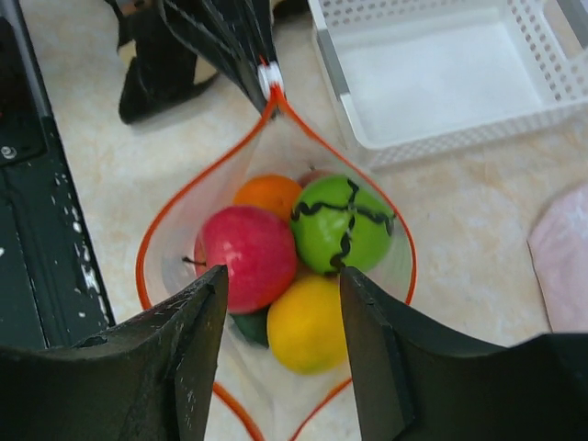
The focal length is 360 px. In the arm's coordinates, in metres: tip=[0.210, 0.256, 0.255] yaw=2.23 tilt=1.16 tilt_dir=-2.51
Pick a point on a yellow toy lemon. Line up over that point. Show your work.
Yellow toy lemon: pixel (305, 319)
Spot straight below the gripper: (277, 295)
Offset right in the picture ~ 0.019 m
Offset up in the picture ~ -0.016 m
Picture right, in the arm's axes = (cos(yaw), sin(yaw)) = (cos(2.23), sin(2.23)) = (-0.612, 0.790)
Picture up, in the arm's axes = (-sin(yaw), cos(yaw)) = (-0.790, -0.612)
Move = offset right * picture right + offset up * picture up = 0.019 * (-0.612, 0.790) + (-0.016) * (-0.790, -0.612) = (0.001, 0.025) m
New position = tip + move = (0.210, 0.256) + (0.001, 0.025) = (0.211, 0.281) m
Distance to move = sqrt(0.001**2 + 0.025**2) = 0.025 m
Lined up to begin with (within 0.02 m)? 0.025 >= 0.02, so no
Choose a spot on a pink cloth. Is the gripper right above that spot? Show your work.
Pink cloth: pixel (558, 241)
Spot straight below the gripper: (277, 295)
Offset right in the picture ~ 0.306 m
Offset up in the picture ~ 0.069 m
Picture right, in the arm's axes = (cos(yaw), sin(yaw)) = (cos(2.23), sin(2.23)) = (-0.612, 0.790)
Picture up, in the arm's axes = (-sin(yaw), cos(yaw)) = (-0.790, -0.612)
Move = offset right * picture right + offset up * picture up = 0.306 * (-0.612, 0.790) + 0.069 * (-0.790, -0.612) = (-0.242, 0.200) m
New position = tip + move = (0.210, 0.256) + (-0.242, 0.200) = (-0.032, 0.456) m
Distance to move = sqrt((-0.242)**2 + 0.200**2) = 0.314 m
Lined up (within 0.02 m)? 0.314 >= 0.02, so no
